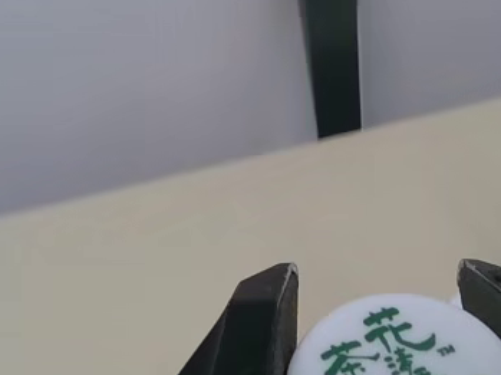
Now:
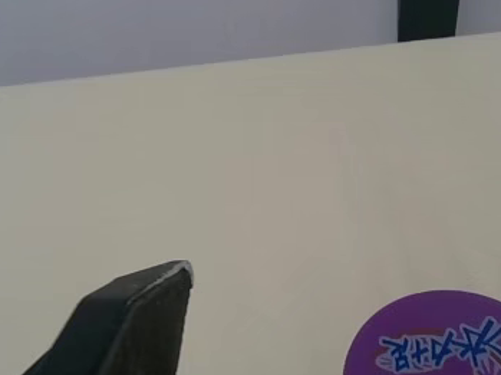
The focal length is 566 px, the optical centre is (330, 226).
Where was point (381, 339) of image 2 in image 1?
moved
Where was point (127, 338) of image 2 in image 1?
on the gripper
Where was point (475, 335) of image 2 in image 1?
moved
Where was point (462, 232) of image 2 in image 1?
[372, 292]
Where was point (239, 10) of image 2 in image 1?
[187, 124]
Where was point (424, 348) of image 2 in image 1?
moved
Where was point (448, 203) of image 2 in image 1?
[361, 272]
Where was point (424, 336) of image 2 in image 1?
moved
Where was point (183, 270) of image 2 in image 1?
on the gripper
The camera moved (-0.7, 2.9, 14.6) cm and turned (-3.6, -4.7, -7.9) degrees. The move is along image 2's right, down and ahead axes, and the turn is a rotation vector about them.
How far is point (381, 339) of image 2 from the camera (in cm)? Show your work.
In image 1: it moved, so can't triangulate
Estimated depth ≈ 8.4 cm
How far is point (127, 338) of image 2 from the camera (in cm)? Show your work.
In image 1: it moves with the camera, so can't triangulate
Estimated depth ≈ 7.0 cm
